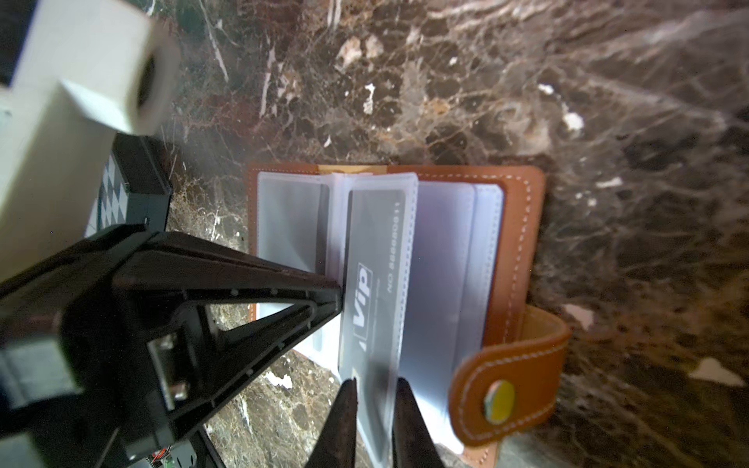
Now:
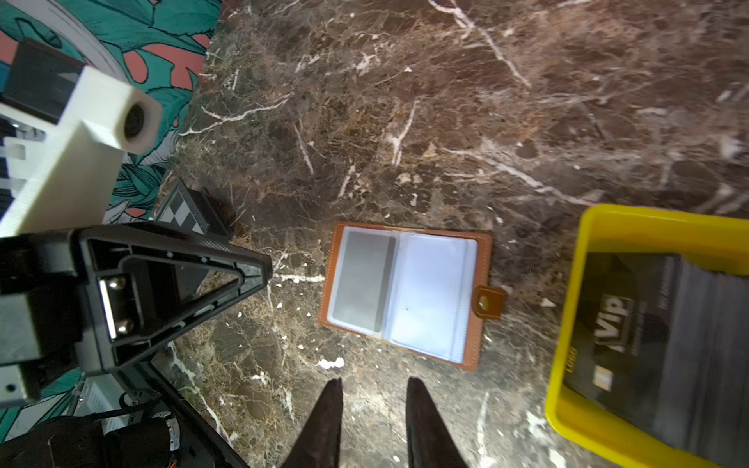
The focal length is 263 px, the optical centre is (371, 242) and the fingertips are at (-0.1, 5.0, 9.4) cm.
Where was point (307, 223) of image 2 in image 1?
[231, 168]
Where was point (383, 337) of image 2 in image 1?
[328, 366]
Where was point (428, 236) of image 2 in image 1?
[388, 183]
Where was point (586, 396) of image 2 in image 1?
out of view
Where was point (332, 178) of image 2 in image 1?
[250, 82]
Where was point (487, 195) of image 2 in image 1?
[542, 50]
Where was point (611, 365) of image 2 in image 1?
out of view
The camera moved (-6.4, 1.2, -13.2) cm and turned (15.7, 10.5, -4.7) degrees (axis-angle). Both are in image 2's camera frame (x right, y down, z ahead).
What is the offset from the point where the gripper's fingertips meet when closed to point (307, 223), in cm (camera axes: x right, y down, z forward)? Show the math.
Match in image 1: (231, 168)
Lens distortion: small
With the camera's turn undone = (231, 168) rotated by (-15.7, -10.5, 4.7) degrees = (175, 224)
Disparity in x = 175 - 307 = -132 px
Pixels from centre = 175 - 371 = -196 px
Depth = (focal length * move right - pixels from centre * move ahead) / disparity = (263 * (-6.4) - (-196) * (-13.2)) / (-132) = (-1683.2 - 2587.2) / (-132) = -4270.4 / (-132) = 32.4 cm
Right of the camera = (x - centre x) * depth / focal length = (307 - 371) * 32.4 / 263 = -7.9 cm
Down from the camera = (y - centre y) * depth / focal length = (223 - 242) * 32.4 / 263 = -2.3 cm
From the fingertips = (right, down, depth) - fingertips = (-7.9, -2.3, 32.4) - (-0.1, 5.0, 9.4) = (-7.8, -7.3, 23.0) cm
If I closed now, would that point be between the fingertips? no
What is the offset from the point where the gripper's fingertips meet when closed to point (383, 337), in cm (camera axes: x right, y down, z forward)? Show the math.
Match in image 1: (328, 366)
Lens distortion: small
With the camera's turn undone = (328, 366) rotated by (-15.7, -10.5, 4.7) degrees = (245, 474)
Disparity in x = 245 - 383 = -138 px
Pixels from centre = 245 - 371 = -126 px
Depth = (focal length * move right - pixels from centre * move ahead) / disparity = (263 * (-6.4) - (-126) * (-13.2)) / (-138) = (-1683.2 - 1663.2) / (-138) = -3346.4 / (-138) = 24.2 cm
Right of the camera: about 1.1 cm
Down from the camera: about 8.1 cm
From the fingertips = (right, down, depth) - fingertips = (1.1, 8.1, 24.2) - (-0.1, 5.0, 9.4) = (1.2, 3.1, 14.8) cm
If I closed now, would that point be between the fingertips? no
